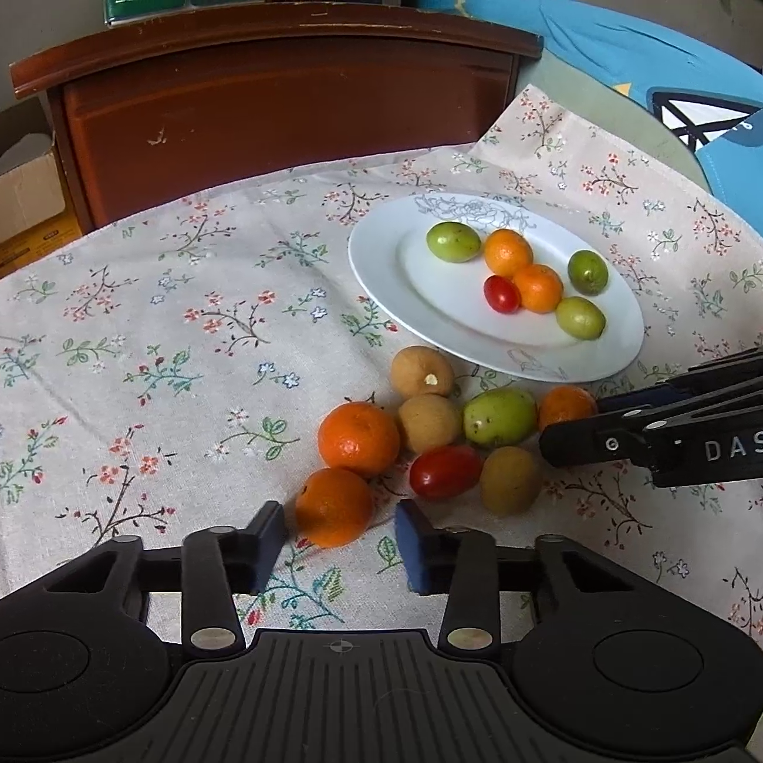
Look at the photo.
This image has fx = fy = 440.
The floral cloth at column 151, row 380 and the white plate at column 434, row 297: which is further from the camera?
the white plate
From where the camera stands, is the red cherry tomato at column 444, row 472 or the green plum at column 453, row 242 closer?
the red cherry tomato
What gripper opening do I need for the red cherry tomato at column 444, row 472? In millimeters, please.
20 millimeters
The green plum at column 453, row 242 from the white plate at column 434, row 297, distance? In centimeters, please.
4.4 centimeters
